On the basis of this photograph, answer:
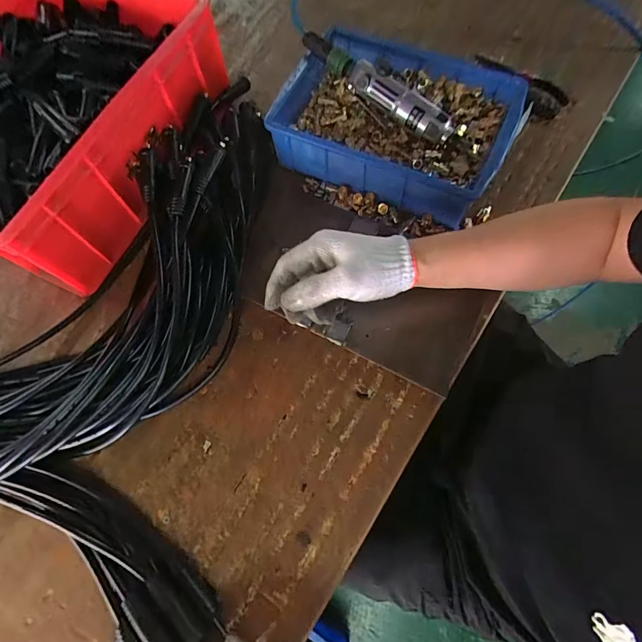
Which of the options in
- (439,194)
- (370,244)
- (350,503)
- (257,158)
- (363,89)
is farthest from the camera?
(257,158)

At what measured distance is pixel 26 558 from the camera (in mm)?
405

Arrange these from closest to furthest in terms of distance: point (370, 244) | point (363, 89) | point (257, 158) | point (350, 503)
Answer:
point (370, 244)
point (350, 503)
point (363, 89)
point (257, 158)

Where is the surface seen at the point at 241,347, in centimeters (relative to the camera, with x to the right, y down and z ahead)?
(-10.0, 3.3, 47.5)

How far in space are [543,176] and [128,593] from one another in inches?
27.89

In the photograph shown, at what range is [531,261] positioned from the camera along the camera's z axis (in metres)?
0.392

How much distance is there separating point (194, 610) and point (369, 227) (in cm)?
46.5

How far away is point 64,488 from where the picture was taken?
410 millimetres

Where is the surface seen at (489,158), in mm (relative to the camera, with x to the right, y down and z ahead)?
(213, -205, 481)

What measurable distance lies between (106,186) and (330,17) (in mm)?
660

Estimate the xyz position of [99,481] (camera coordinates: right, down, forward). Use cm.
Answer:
(-24.6, 17.9, 42.5)

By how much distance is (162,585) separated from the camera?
369 millimetres

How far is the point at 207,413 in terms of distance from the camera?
451 mm

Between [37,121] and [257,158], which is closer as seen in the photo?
[37,121]

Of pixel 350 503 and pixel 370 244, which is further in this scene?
pixel 350 503

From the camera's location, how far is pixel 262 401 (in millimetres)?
455

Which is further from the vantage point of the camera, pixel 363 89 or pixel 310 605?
pixel 363 89

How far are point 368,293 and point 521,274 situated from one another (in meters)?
0.172

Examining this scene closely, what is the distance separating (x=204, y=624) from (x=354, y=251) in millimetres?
380

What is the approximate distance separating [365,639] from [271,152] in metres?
1.160

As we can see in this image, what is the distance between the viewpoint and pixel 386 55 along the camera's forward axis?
1.802ft

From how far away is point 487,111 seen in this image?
0.499 m

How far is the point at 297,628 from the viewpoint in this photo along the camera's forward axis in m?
0.373
